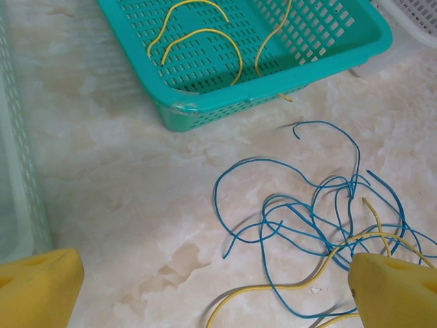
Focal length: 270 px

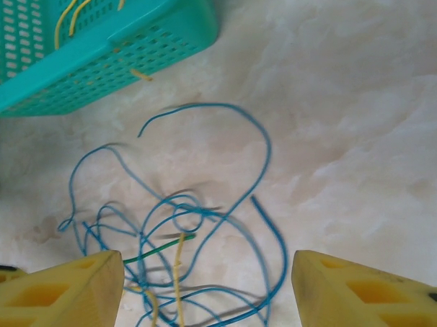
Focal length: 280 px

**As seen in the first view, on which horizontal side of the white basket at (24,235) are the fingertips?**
right

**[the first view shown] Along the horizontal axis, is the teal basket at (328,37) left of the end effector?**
Nope

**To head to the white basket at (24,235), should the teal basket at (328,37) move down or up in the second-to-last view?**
down

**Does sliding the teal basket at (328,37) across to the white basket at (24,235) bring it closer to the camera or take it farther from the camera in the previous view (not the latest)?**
closer

